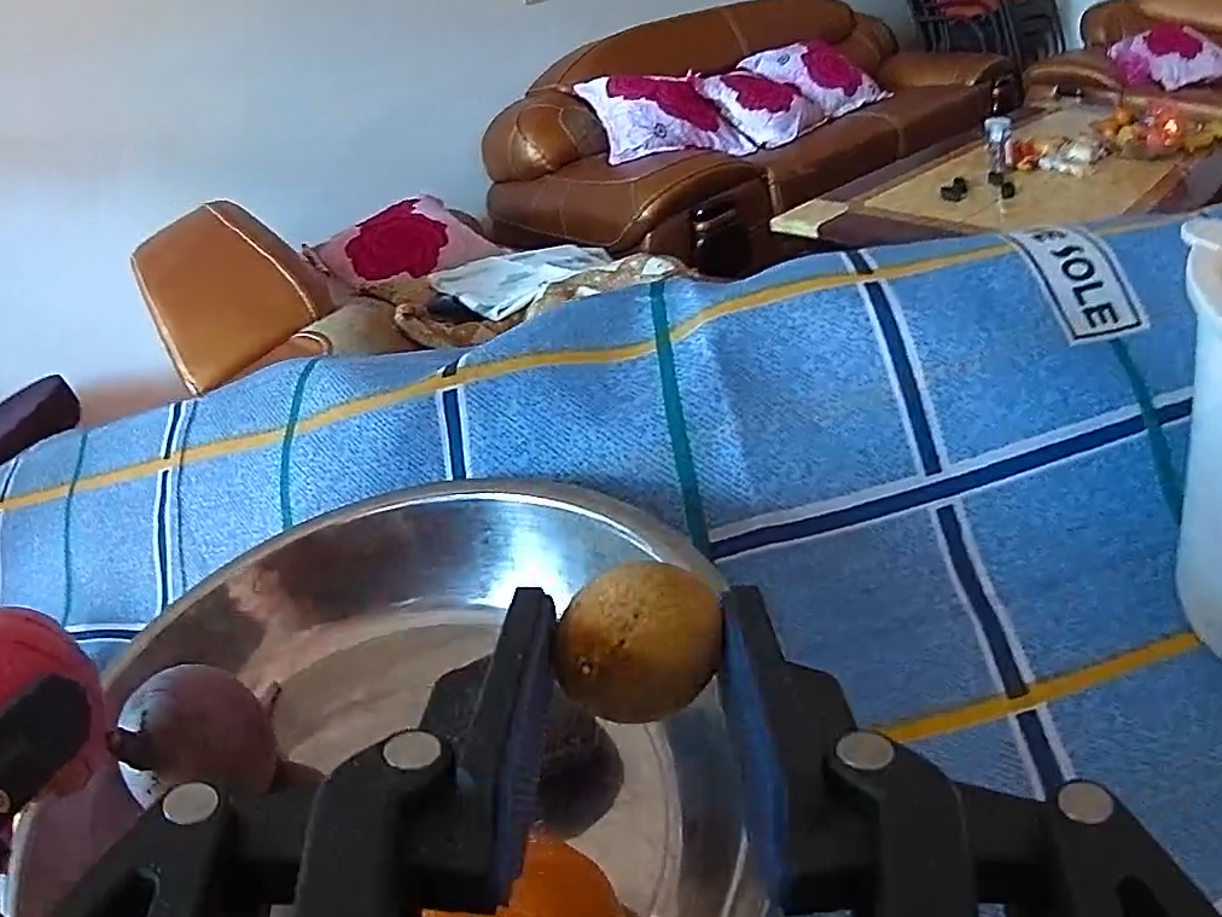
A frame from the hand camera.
### Direction check: does moving the brown husked fruit at column 636, row 645 to the purple fruit at column 195, row 723 mean going left or right in the image?
(a) right
(b) left
(b)

### What vertical direction in the picture is the blue checked cloth at column 938, row 477 from the purple fruit at column 195, row 723, up or down?
(a) down
(b) up
(b)

### Check this for me: is the brown husked fruit at column 636, row 645 wider than 1 centimeter?
(a) No
(b) Yes
(b)

